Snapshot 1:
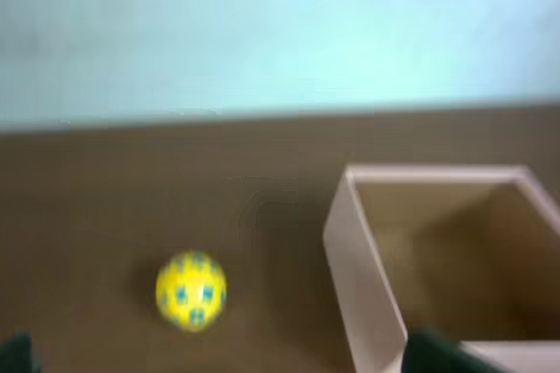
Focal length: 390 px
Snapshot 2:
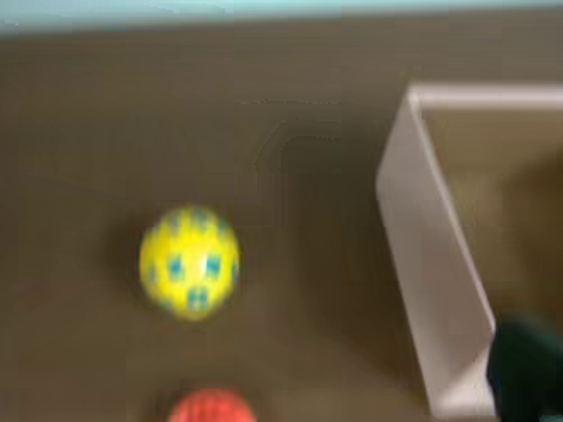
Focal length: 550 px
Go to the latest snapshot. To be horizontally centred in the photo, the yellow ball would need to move right.
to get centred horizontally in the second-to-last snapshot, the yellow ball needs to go right.
